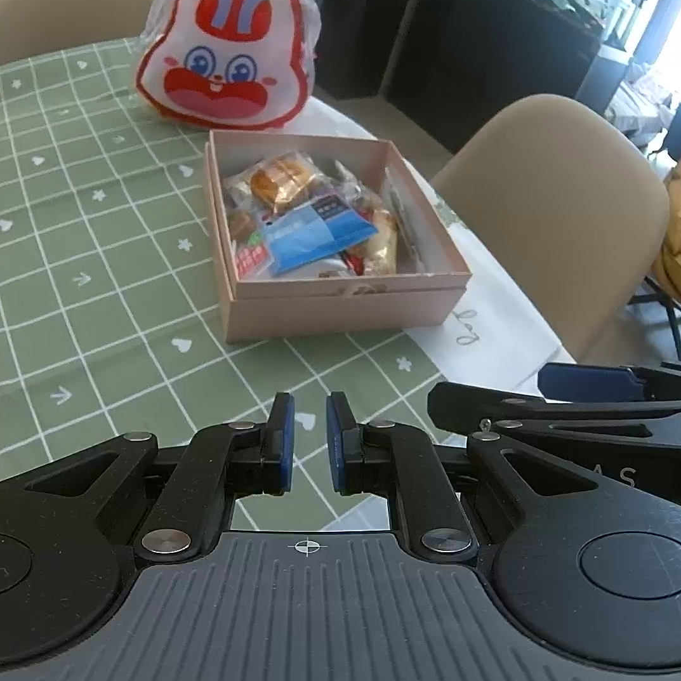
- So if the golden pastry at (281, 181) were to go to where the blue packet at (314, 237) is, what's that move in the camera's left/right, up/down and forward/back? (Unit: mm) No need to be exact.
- Right: 28 millimeters, then down: 52 millimeters, then back: 23 millimeters
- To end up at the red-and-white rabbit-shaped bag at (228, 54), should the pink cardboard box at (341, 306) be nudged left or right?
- Left
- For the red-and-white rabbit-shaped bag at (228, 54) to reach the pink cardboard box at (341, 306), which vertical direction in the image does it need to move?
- Down
